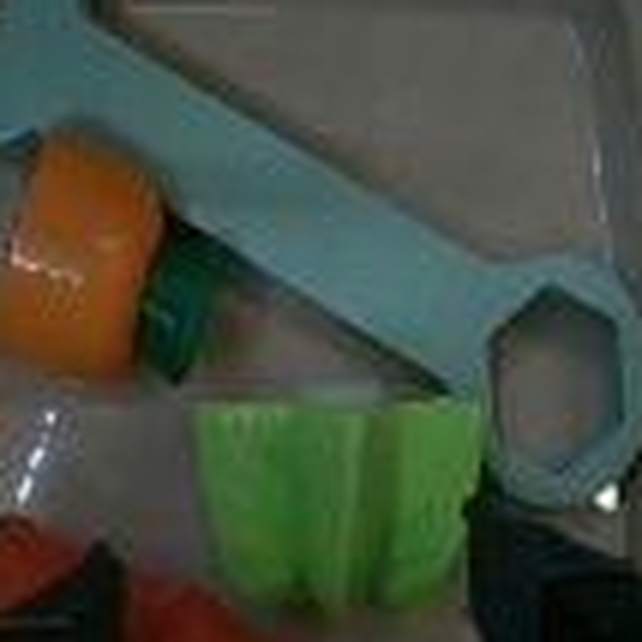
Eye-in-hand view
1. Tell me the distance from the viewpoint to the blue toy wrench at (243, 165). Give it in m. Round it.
The depth is 0.20 meters.
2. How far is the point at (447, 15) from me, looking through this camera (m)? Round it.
0.22 meters or so.
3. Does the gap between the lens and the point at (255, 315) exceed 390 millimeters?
no
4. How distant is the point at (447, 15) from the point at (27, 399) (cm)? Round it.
They're about 11 centimeters apart.
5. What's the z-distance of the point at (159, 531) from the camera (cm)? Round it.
19 centimeters.
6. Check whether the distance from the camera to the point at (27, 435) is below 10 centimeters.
no
